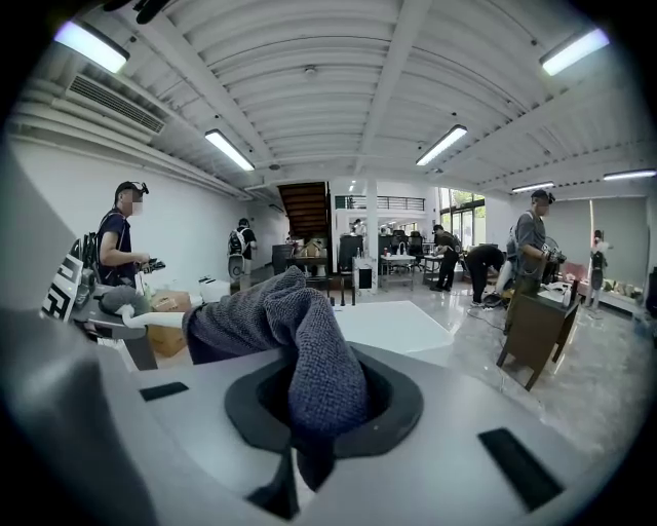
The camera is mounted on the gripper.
How far apart are the surface at (377, 181) and the surface at (270, 162) in real space, point to point? Answer in metres. Number only.
2.45
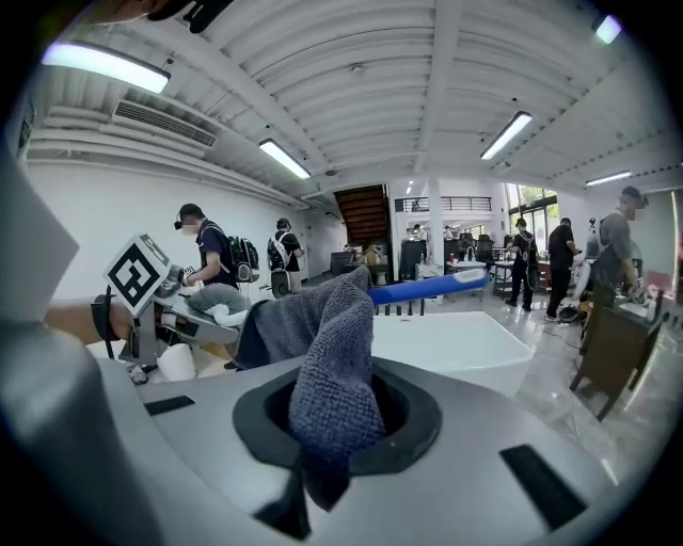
How far apart are the surface at (412, 161) and the surface at (485, 238) in real space, point to point? Answer in metres. Number only.
3.12
